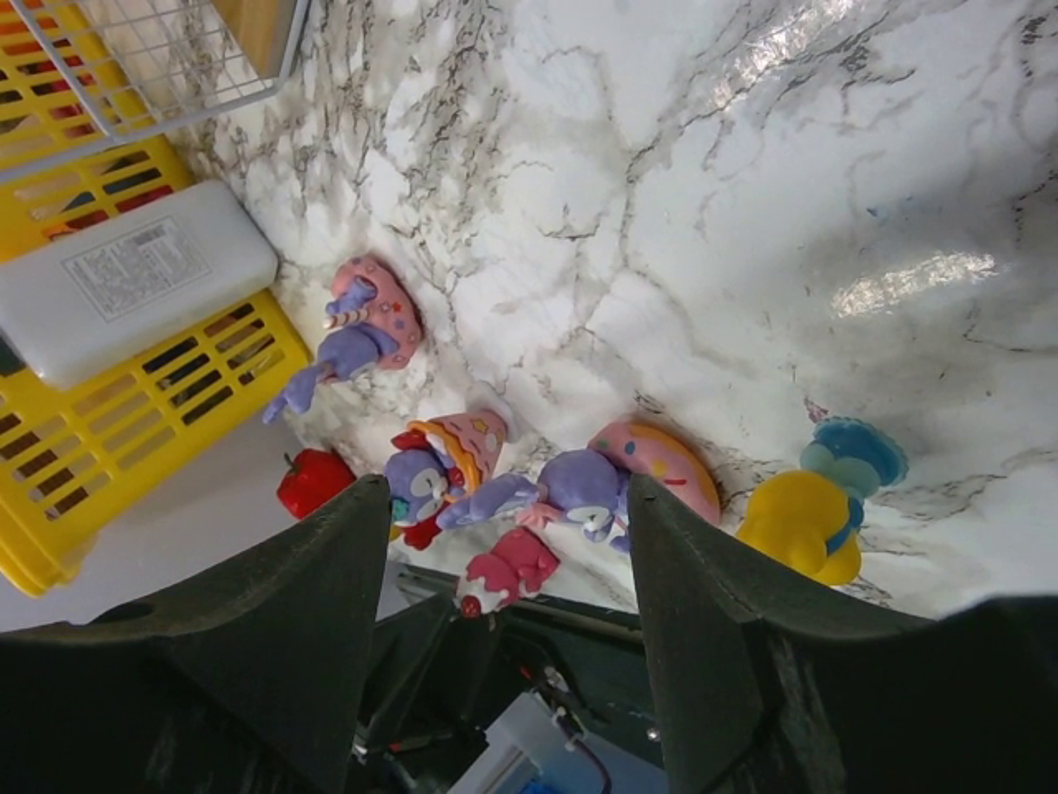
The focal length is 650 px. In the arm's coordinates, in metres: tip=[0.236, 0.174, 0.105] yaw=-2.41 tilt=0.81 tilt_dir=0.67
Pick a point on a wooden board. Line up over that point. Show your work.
Wooden board: pixel (258, 33)
Spot straight below the gripper: (736, 307)
Error right in the image ≈ -0.233 m
Error up in the image ≈ 0.029 m
Image right, in the arm's axes = (cos(yaw), sin(yaw)) = (cos(-2.41), sin(-2.41)) = (-0.744, -0.668)
Image up, in the arm's axes = (-sin(yaw), cos(yaw)) = (0.668, -0.744)
Move = error right · image right + error up · image up = -0.233 · (-0.744, -0.668) + 0.029 · (0.668, -0.744) = (0.193, 0.134) m
Goal = tip + move = (0.236, 0.174) + (0.193, 0.134) = (0.429, 0.308) m
Distance to move = √(0.193² + 0.134²) = 0.235 m
Already lined up (within 0.02 m)? 0.235 ≥ 0.02, so no
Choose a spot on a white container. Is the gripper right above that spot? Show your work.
White container: pixel (86, 301)
Spot straight below the gripper: (736, 307)
Error right in the image ≈ -0.350 m
Error up in the image ≈ -0.122 m
Image right, in the arm's axes = (cos(yaw), sin(yaw)) = (cos(-2.41), sin(-2.41)) = (-0.744, -0.668)
Image up, in the arm's axes = (-sin(yaw), cos(yaw)) = (0.668, -0.744)
Move = error right · image right + error up · image up = -0.350 · (-0.744, -0.668) + (-0.122) · (0.668, -0.744) = (0.179, 0.325) m
Goal = tip + move = (0.236, 0.174) + (0.179, 0.325) = (0.415, 0.499) m
Distance to move = √(0.179² + 0.325²) = 0.371 m
Lined up (within 0.02 m)? 0.371 ≥ 0.02, so no
